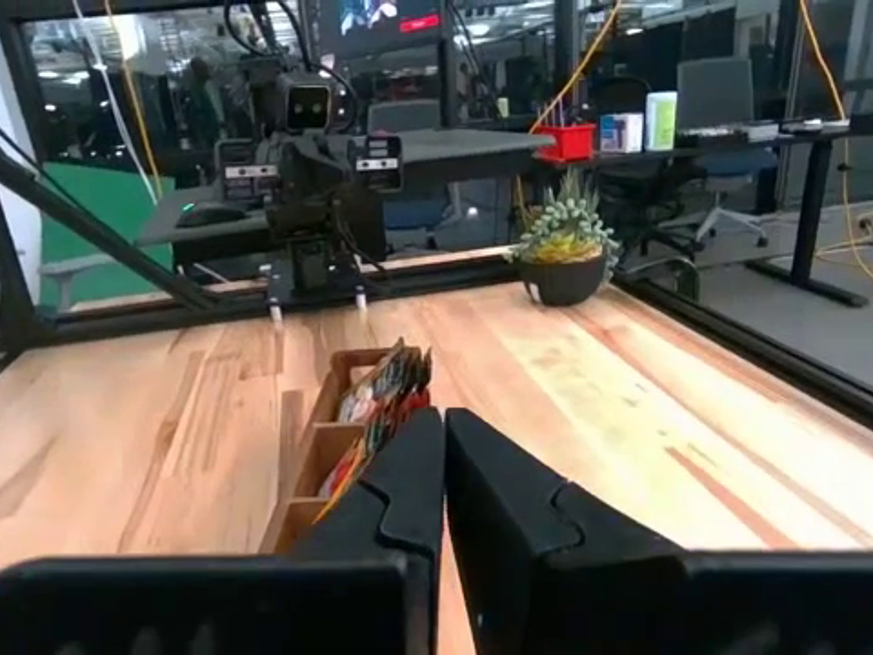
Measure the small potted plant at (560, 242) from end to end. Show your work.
True size ~ 11.8 cm
Edge pixels: (531, 210), (600, 285)
Size in the image = sqrt((600 - 531)**2 + (285 - 210)**2) = 102 px
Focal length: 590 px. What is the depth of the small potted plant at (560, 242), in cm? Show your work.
Distance from the camera = focal length * true size / size in the image = 590 * 11.8 / 102 = 68.3 cm
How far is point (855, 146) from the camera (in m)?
3.966
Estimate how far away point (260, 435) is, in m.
0.472
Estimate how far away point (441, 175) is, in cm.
107.9
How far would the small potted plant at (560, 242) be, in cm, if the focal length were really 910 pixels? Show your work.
Distance from the camera = focal length * true size / size in the image = 910 * 11.8 / 102 = 105.3 cm
